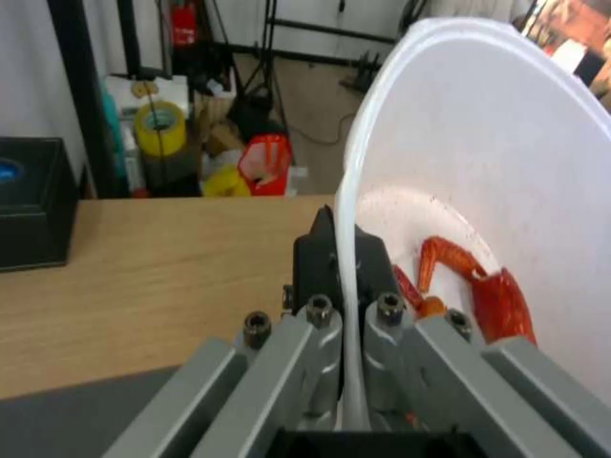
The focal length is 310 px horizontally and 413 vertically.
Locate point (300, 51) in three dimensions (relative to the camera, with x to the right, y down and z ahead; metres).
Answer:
(-0.034, -1.194, 2.762)

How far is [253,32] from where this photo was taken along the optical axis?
2657 millimetres

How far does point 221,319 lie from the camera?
0.48 meters

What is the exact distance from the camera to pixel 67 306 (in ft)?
1.45

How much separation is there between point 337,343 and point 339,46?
3032mm

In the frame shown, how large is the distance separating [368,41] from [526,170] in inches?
117.31

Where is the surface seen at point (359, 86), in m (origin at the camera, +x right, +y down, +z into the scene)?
(0.477, -0.935, 2.703)

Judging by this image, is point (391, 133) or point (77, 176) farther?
point (77, 176)

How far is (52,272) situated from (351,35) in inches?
109.35

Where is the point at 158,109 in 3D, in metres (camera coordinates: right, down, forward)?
(-0.396, -0.243, 0.835)

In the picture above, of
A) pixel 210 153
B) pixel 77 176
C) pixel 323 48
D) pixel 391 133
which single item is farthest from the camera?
pixel 323 48

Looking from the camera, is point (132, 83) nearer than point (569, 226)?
No

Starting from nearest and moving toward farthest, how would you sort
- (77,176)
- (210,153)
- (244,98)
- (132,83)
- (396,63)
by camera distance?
(396,63)
(77,176)
(132,83)
(210,153)
(244,98)

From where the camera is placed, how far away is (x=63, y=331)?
1.390 ft

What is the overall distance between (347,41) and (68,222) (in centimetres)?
277.1

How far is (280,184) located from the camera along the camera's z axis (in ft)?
4.83

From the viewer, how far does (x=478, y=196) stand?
0.23 metres

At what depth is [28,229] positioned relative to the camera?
0.41 metres

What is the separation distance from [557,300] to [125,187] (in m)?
0.87

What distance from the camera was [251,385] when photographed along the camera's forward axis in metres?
0.07

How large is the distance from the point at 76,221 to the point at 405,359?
0.60 metres

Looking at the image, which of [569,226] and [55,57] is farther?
[55,57]

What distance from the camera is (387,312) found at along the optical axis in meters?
0.10
